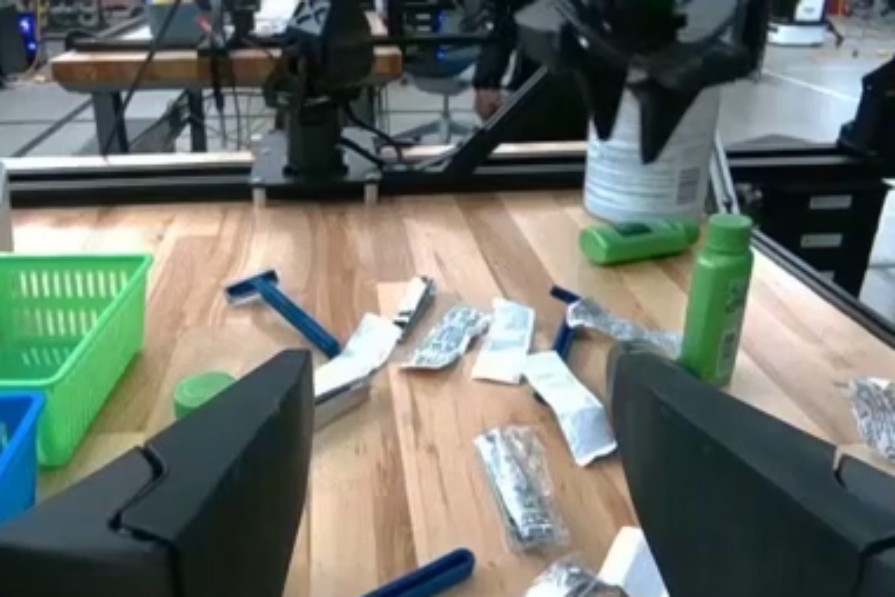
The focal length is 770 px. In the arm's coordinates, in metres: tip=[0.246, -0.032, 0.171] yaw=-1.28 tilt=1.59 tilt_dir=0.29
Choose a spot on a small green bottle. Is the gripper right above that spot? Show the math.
Small green bottle: pixel (722, 264)
Where the gripper would land: below the picture
Offset right in the picture ≈ 0.156 m
Offset up in the picture ≈ 0.284 m
Picture right, in the arm's axes = (cos(yaw), sin(yaw)) = (cos(-1.28), sin(-1.28)) = (0.287, -0.958)
Picture up, in the arm's axes = (-sin(yaw), cos(yaw)) = (0.958, 0.287)
Move = offset right * picture right + offset up * picture up = 0.156 * (0.287, -0.958) + 0.284 * (0.958, 0.287) = (0.317, -0.068) m
Goal = tip + move = (0.246, -0.032) + (0.317, -0.068) = (0.563, -0.100) m
Length of the move = sqrt(0.317^2 + (-0.068)^2) = 0.324 m
Lined up (within 0.02 m)? 0.324 >= 0.02, so no
